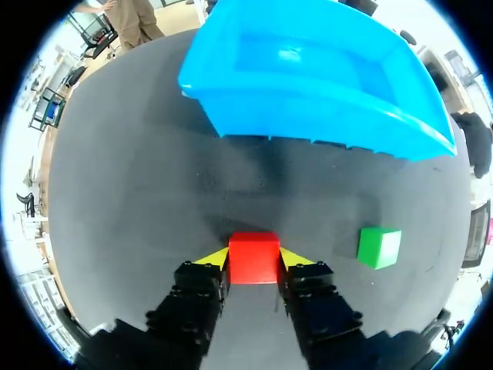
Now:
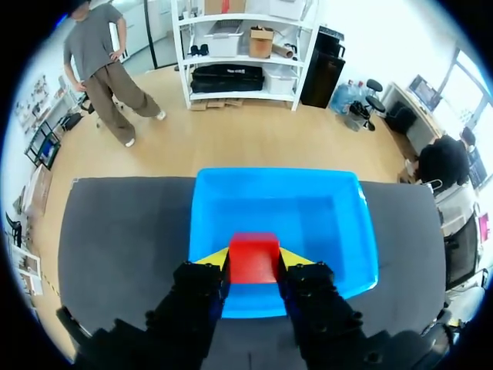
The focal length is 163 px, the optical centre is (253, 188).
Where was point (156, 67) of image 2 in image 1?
[165, 5]
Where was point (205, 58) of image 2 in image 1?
out of view
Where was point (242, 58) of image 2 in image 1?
out of view
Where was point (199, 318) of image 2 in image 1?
on the gripper
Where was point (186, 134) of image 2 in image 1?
hidden
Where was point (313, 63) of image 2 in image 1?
out of view
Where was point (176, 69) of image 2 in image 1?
[188, 3]
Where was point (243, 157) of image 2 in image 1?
hidden
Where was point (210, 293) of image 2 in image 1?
on the gripper
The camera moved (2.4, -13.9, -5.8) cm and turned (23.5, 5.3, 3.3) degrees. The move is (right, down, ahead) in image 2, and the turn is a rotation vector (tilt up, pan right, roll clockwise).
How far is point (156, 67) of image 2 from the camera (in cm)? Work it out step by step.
Match in image 1: (165, 5)
Lens distortion: too large to triangulate
Depth by eye ~ 198.5 cm
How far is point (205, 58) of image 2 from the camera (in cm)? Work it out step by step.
Match in image 1: out of view, so can't triangulate
Depth by eye ~ 95.7 cm
